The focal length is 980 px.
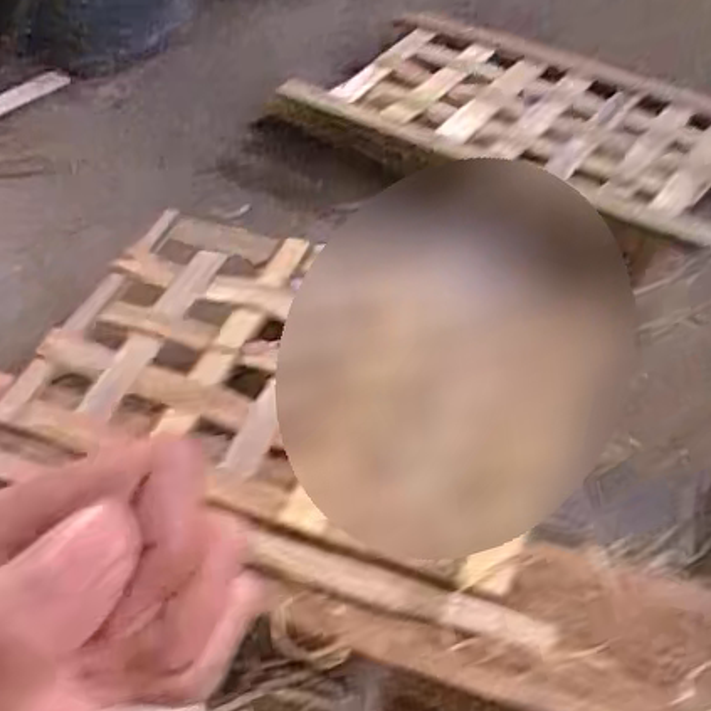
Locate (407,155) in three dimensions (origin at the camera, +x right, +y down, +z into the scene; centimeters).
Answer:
(4.8, -18.2, 90.1)

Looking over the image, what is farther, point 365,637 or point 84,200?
point 84,200

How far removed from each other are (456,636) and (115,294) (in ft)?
1.169

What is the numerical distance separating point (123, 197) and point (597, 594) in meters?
0.539

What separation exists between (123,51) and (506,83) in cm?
53.0

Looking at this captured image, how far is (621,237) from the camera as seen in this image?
79.6 cm

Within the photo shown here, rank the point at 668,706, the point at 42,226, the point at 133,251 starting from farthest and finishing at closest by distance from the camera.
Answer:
the point at 42,226 > the point at 133,251 > the point at 668,706

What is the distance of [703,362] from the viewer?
0.735m

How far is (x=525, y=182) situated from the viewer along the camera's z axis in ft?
2.744

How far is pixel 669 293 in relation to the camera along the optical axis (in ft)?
2.523

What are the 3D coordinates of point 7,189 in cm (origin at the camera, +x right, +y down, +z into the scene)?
(-30.8, -14.7, 88.3)

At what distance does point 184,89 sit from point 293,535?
0.901 m

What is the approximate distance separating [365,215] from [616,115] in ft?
0.838

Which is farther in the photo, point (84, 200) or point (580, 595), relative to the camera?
point (84, 200)

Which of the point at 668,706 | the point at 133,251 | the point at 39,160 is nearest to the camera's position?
the point at 668,706

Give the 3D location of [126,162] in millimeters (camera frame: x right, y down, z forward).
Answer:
(-208, -176, 906)

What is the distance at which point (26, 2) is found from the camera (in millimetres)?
1158

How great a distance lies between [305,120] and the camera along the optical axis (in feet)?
3.040

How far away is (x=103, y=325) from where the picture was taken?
0.705m

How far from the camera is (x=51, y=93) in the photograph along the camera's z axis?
39.44 inches

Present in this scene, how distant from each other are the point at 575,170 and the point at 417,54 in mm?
261

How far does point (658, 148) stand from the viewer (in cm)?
87.4

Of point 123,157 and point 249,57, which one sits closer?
point 123,157
